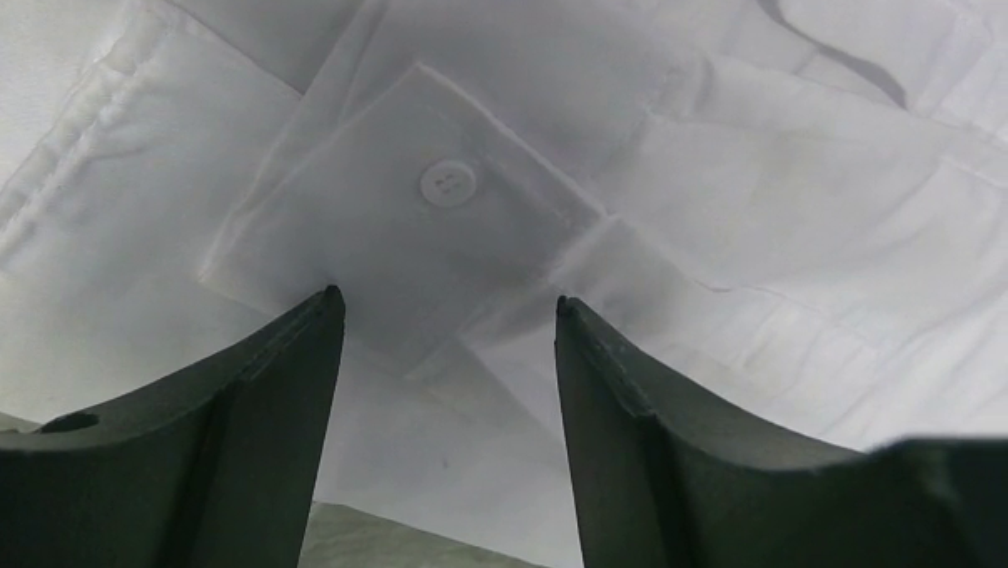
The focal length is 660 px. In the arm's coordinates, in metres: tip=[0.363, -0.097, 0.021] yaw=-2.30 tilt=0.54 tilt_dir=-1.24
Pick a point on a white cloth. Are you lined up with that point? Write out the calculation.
White cloth: pixel (728, 134)
Where the gripper would land: (438, 291)
Offset right in the picture ≈ 0.071 m
Offset up in the picture ≈ 0.034 m
Picture right, in the arm's axes = (cos(yaw), sin(yaw)) = (cos(-2.30), sin(-2.30)) = (-0.666, -0.746)
Picture up, in the arm's axes = (-sin(yaw), cos(yaw)) = (0.746, -0.666)
Move = offset right · picture right + offset up · picture up = 0.071 · (-0.666, -0.746) + 0.034 · (0.746, -0.666) = (-0.022, -0.076) m
Goal = tip + move = (0.363, -0.097) + (-0.022, -0.076) = (0.341, -0.173) m
Distance to move = √((-0.022)² + (-0.076)²) = 0.079 m
Lined up (within 0.02 m)? 0.079 ≥ 0.02, so no
